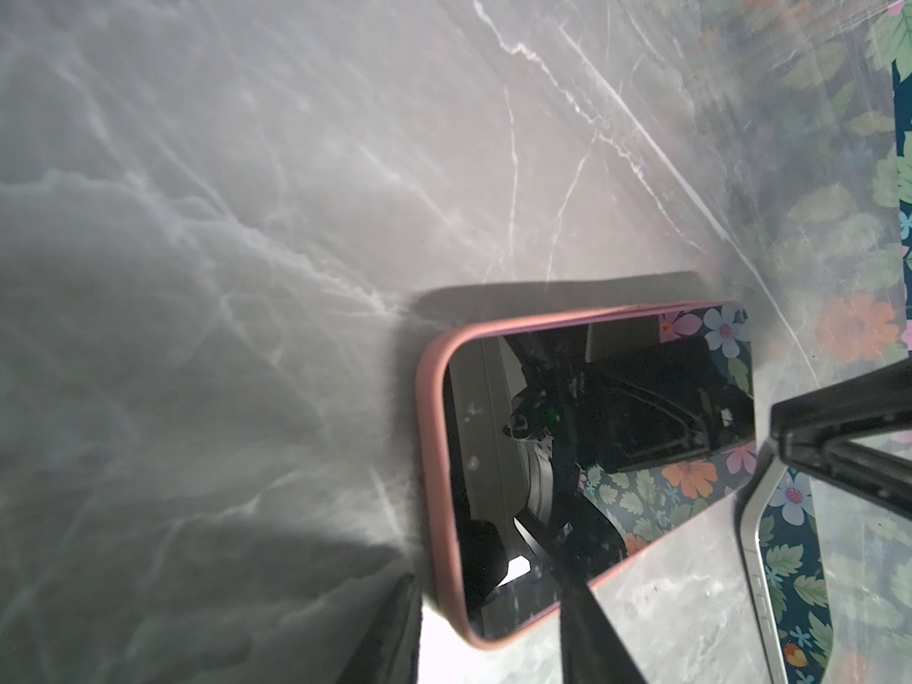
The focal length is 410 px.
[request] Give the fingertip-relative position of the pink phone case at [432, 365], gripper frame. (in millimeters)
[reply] Left: 13 mm, up: 45 mm, forward: 24 mm
